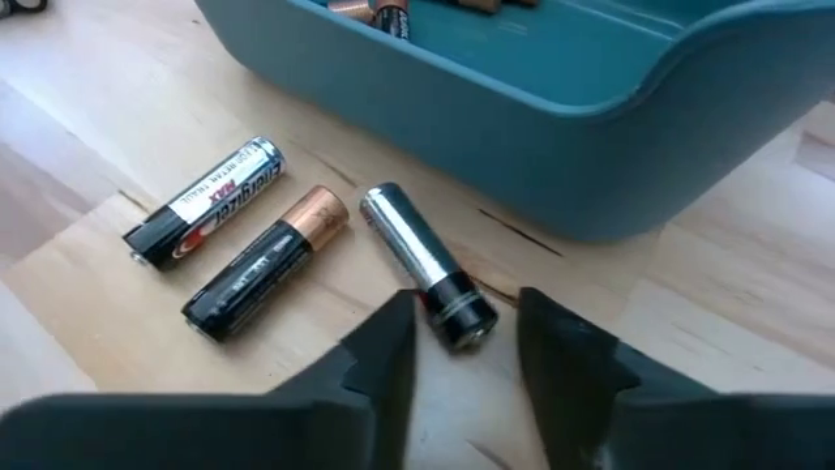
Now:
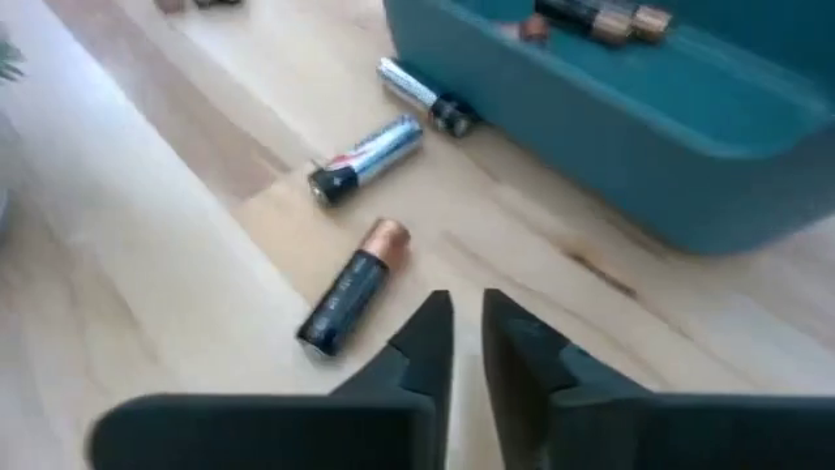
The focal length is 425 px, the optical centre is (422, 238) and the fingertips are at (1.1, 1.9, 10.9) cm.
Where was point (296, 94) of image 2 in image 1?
[107, 113]
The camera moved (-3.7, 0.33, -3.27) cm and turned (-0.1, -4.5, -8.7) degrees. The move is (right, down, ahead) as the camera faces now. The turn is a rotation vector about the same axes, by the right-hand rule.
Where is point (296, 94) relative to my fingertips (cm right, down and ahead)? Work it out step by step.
Match in image 1: (107, 113)
Lens distortion: small
Corrected for the turn = (107, 113) rotated by (0.1, 4.5, 8.7) degrees = (177, 77)
Disparity in x = 177 − 296 = -119 px
Pixels from centre = 177 − 422 = -245 px
Depth = (focal length × move right − pixels from centre × move ahead) ÷ disparity = (425 × (-3.7) − (-245) × (-3.27)) ÷ (-119) = (-1572.5 − 801.15) ÷ (-119) = -2373.65 ÷ (-119) = 19.9 cm
Right of the camera = (x − centre x) × depth ÷ focal length = (296 − 422) × 19.9 ÷ 425 = -5.9 cm
Down from the camera = (y − centre y) × depth ÷ focal length = (94 − 238) × 19.9 ÷ 425 = -6.7 cm
Offset = (right, down, depth) − fingertips = (-5.9, -6.7, 19.9) − (1.1, 1.9, 10.9) = (-7.0, -8.6, 9.0) cm
Would the fingertips close on that exact spot? no
